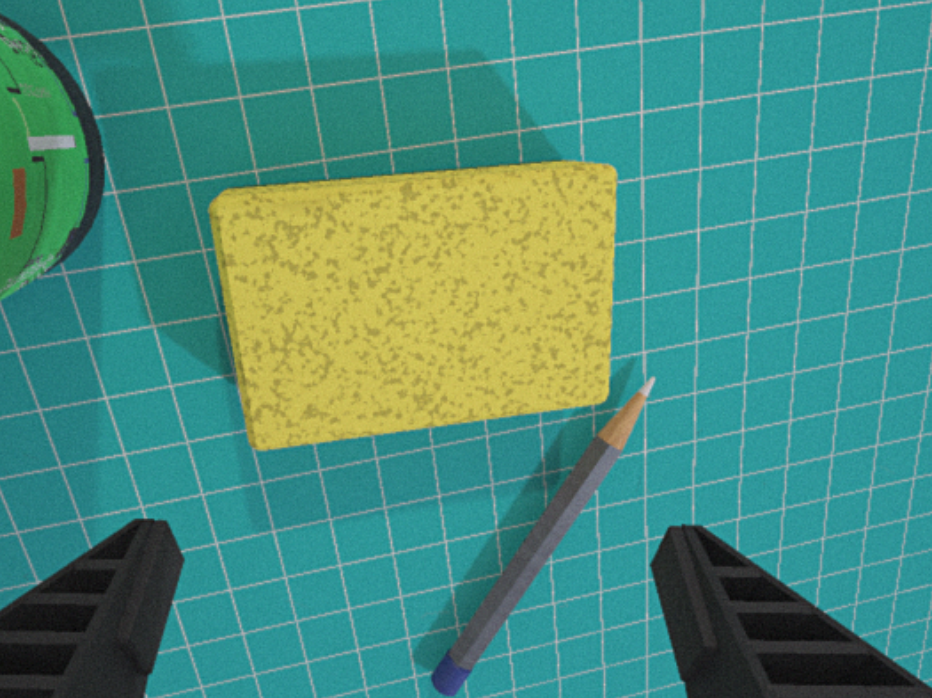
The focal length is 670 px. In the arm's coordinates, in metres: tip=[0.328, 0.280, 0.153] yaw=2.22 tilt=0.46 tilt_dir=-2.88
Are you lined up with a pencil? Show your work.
Pencil: pixel (538, 546)
Going straight down, the gripper lands at: (376, 415)
Error right in the image ≈ 0.055 m
Error up in the image ≈ -0.060 m
Image right, in the arm's axes = (cos(yaw), sin(yaw)) = (cos(2.22), sin(2.22)) = (-0.605, 0.797)
Image up, in the arm's axes = (-sin(yaw), cos(yaw)) = (-0.797, -0.605)
Move = error right * image right + error up * image up = 0.055 * (-0.605, 0.797) + (-0.060) * (-0.797, -0.605) = (0.015, 0.080) m
New position = tip + move = (0.328, 0.280) + (0.015, 0.080) = (0.343, 0.360) m
Length of the move = sqrt(0.015^2 + 0.080^2) = 0.081 m
Lined up (within 0.02 m)? 0.081 >= 0.02, so no
